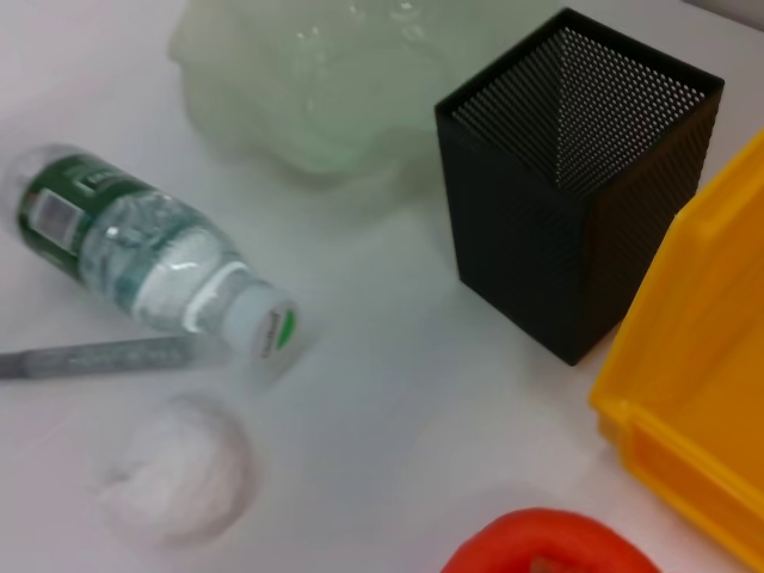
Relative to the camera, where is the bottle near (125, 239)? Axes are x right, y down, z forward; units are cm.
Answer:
(-11.9, -2.2, 32.8)
